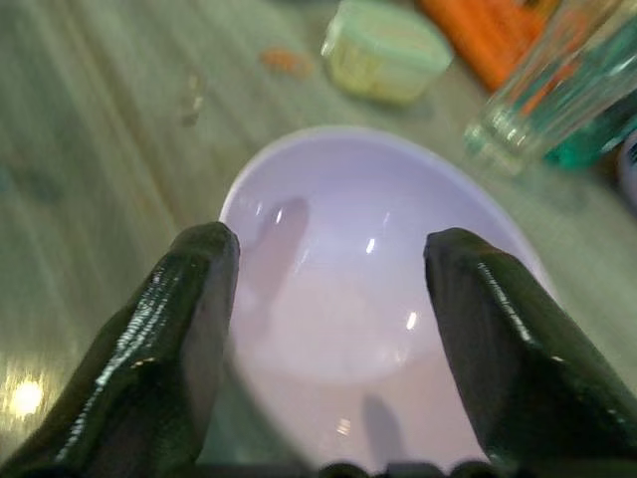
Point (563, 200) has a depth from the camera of 31.2 cm.
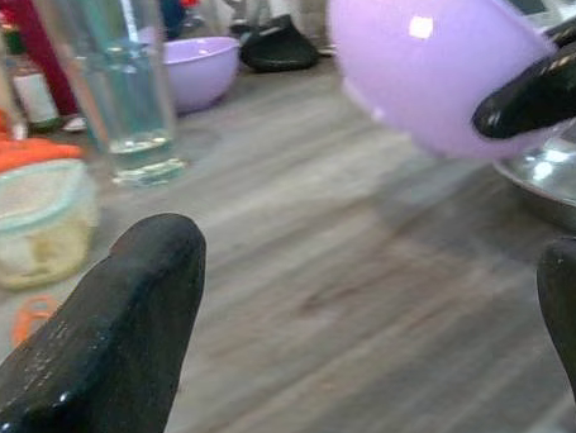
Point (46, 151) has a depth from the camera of 45.2 cm.
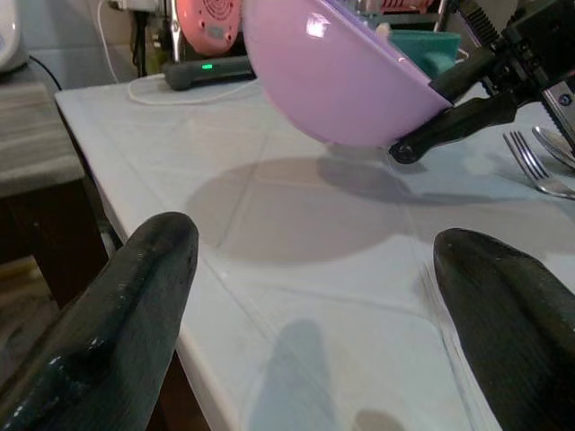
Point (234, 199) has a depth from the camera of 25.5 cm.
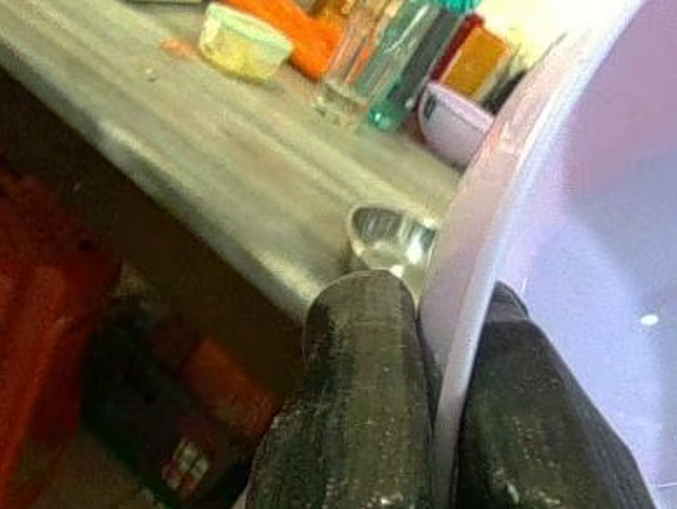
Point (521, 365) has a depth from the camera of 6.7 cm.
